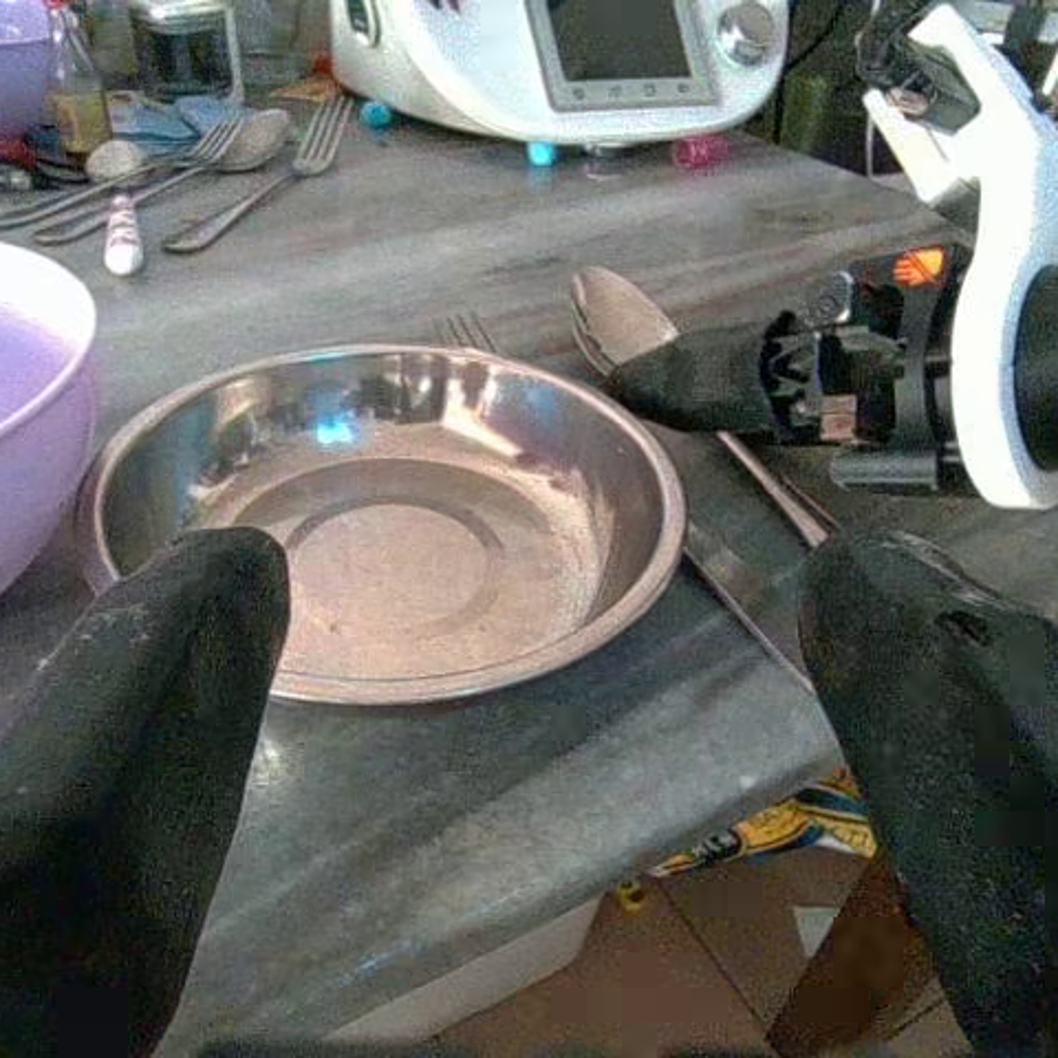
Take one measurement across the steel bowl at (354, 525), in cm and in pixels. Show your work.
Actual size ~ 13.8 cm
Endpoints: (78, 525), (684, 525)
Apparent size = 684 - 78 = 606 px
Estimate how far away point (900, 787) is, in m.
0.080
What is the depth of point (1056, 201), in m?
0.193
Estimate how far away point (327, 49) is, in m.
0.670
